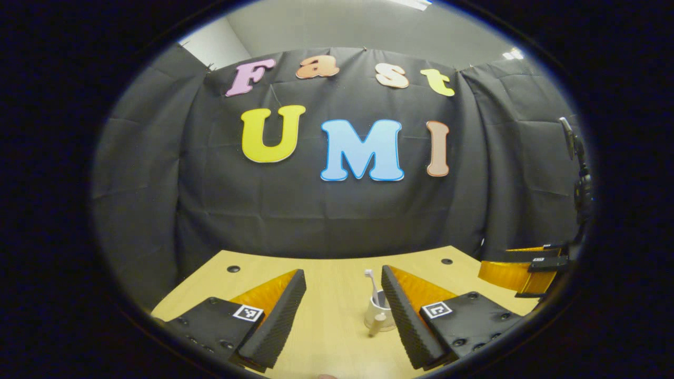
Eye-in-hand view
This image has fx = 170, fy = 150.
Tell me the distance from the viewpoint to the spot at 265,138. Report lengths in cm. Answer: Around 62.5 centimeters.
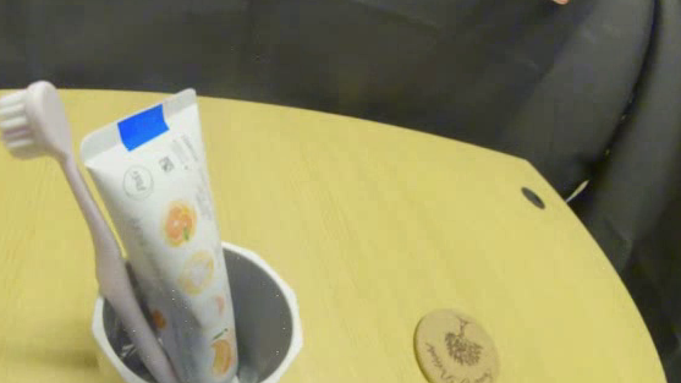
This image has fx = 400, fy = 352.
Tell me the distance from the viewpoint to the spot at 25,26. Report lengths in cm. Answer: Around 40.9 centimeters.
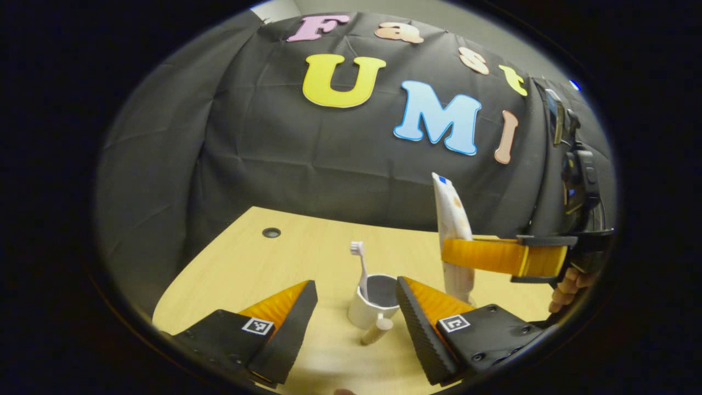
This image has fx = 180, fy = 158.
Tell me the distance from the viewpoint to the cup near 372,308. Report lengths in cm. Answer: Around 22.7 centimeters.
